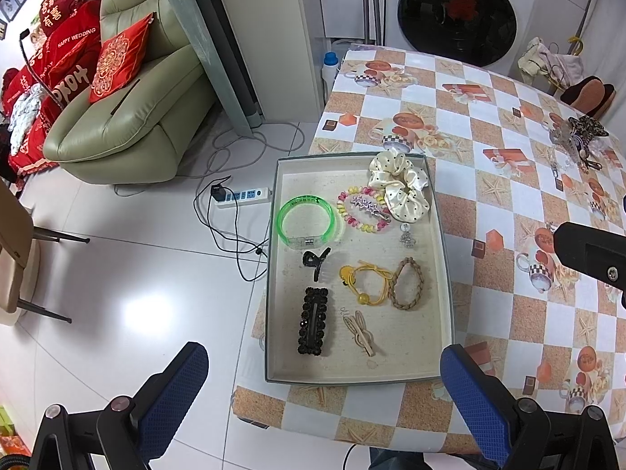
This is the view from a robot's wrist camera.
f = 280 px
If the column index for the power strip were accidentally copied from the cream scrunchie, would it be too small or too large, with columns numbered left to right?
Too large.

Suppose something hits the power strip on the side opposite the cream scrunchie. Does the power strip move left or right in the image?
Right.

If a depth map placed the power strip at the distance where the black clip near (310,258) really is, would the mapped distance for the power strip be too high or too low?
Too low.

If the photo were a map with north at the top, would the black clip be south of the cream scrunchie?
Yes.

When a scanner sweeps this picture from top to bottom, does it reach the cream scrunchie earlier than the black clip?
Yes.

